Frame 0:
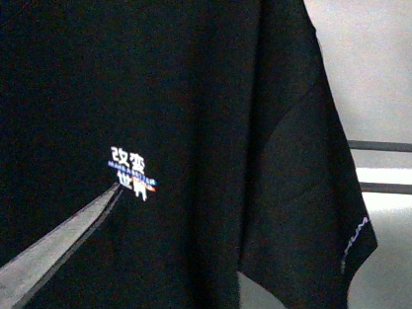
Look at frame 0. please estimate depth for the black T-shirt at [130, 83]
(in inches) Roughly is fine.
11

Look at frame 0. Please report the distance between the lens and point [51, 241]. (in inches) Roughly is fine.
3

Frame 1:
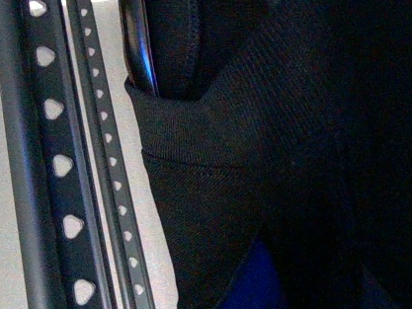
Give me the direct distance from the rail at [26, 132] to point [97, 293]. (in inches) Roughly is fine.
6

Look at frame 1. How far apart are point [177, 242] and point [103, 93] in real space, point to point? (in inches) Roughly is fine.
32

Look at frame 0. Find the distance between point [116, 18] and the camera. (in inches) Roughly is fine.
10

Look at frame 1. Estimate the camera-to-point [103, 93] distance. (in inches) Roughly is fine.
35

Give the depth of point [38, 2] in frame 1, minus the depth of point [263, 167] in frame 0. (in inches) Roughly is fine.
4

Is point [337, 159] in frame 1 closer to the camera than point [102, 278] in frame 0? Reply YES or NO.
YES.

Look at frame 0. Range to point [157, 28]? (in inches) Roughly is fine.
10

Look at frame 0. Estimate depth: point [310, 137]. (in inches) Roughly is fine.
10

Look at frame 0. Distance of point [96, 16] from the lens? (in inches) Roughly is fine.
10

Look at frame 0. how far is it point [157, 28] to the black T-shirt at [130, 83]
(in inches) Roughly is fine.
2

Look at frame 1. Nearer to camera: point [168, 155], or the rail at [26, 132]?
point [168, 155]

